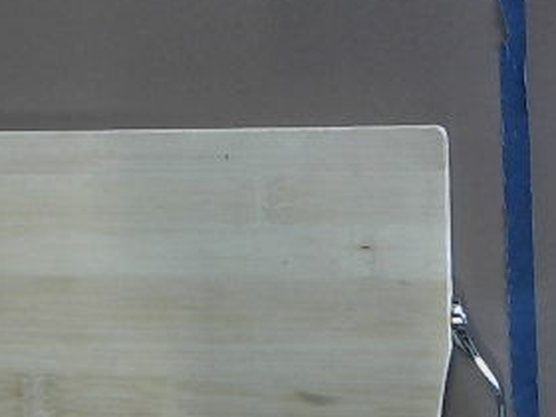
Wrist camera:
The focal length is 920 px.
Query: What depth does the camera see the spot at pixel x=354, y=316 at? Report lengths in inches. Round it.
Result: Depth: 13 inches.
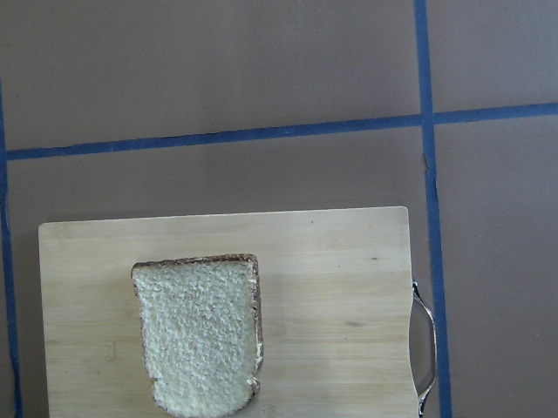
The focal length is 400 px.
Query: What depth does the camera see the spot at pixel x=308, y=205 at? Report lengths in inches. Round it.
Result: Depth: 14 inches.
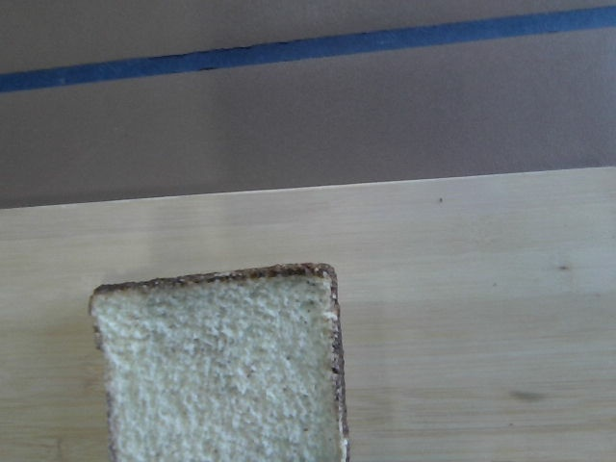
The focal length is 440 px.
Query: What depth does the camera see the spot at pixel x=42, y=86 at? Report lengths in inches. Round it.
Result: Depth: 9 inches.
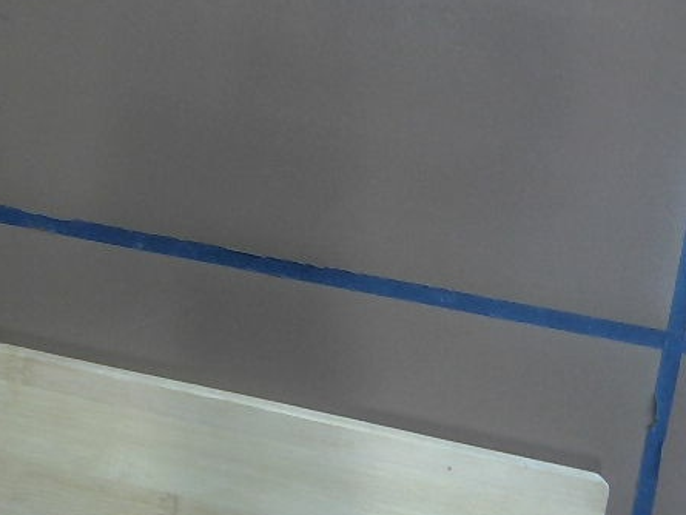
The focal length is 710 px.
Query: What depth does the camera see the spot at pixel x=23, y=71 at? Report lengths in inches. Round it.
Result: Depth: 15 inches.
